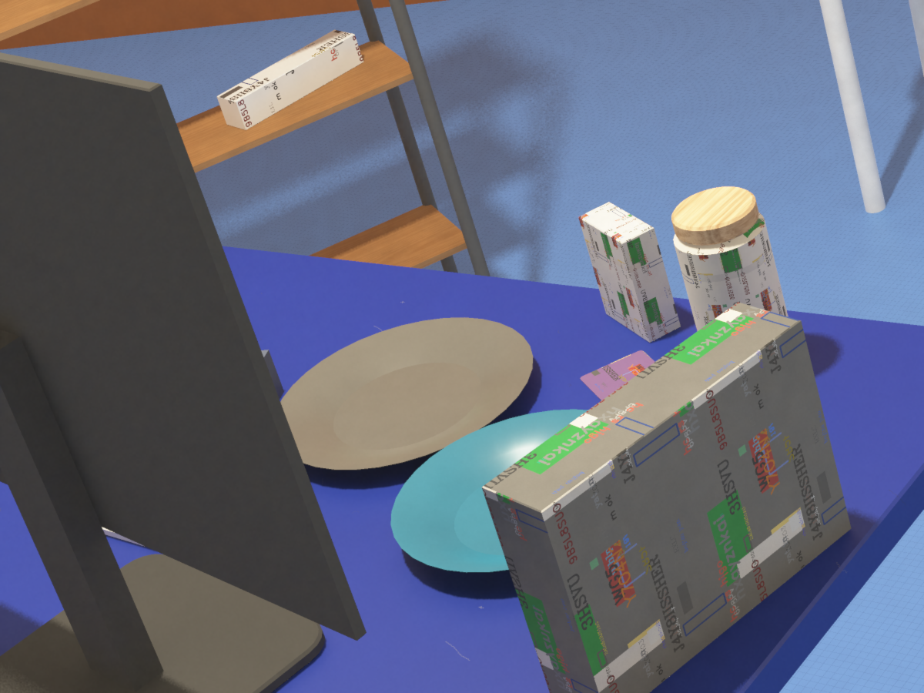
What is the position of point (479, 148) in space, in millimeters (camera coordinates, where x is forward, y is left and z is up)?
(3789, -28, 319)

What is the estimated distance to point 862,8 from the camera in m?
3.845

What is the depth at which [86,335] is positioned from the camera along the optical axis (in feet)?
4.571

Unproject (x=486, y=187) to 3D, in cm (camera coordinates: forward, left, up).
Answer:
(365.8, -3.8, 24.8)

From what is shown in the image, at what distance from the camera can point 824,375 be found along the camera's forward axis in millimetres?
1697

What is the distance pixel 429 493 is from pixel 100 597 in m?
0.262

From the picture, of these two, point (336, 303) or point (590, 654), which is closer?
point (590, 654)

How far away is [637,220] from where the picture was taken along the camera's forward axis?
178.7 cm

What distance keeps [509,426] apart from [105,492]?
13.51 inches

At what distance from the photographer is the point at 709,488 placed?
1434mm

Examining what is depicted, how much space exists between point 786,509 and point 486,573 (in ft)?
0.750

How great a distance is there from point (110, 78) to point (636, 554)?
0.435 metres

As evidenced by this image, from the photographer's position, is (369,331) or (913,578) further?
(913,578)

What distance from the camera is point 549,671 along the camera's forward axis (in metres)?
1.450

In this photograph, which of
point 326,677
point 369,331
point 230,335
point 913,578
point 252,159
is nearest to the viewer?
point 230,335

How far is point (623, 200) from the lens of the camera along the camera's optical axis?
137.31 inches

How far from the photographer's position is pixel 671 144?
3606 mm

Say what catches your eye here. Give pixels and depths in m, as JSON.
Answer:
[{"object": "box", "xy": [671, 506], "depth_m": 1.416}]
